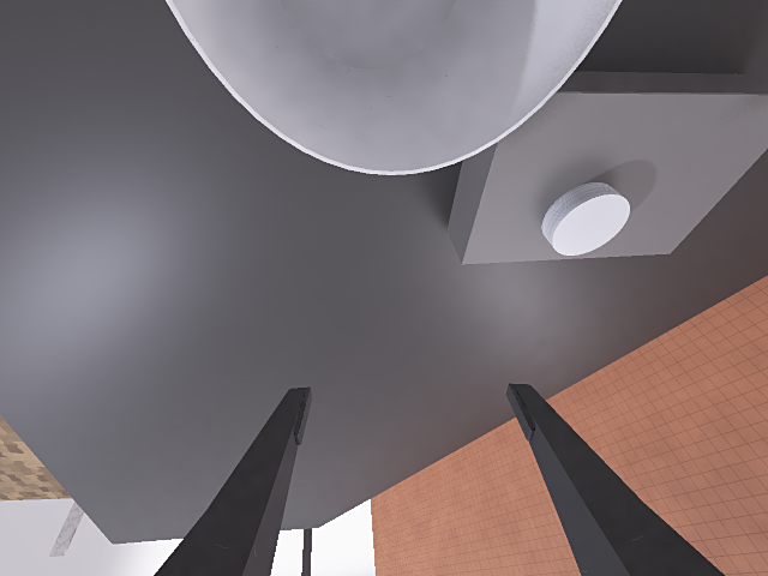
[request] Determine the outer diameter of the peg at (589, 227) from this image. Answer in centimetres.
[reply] 3.8 cm
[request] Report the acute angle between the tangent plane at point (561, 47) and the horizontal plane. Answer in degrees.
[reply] 90 degrees
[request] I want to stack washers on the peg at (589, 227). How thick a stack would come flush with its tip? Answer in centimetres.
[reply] 1.2 cm
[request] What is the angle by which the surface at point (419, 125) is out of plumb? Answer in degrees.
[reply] 2 degrees
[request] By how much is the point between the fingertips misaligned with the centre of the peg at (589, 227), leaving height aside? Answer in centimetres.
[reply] 10.8 cm
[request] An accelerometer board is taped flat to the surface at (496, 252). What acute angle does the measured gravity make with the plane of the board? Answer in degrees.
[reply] 90 degrees
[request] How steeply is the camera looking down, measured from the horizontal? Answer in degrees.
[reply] 43 degrees
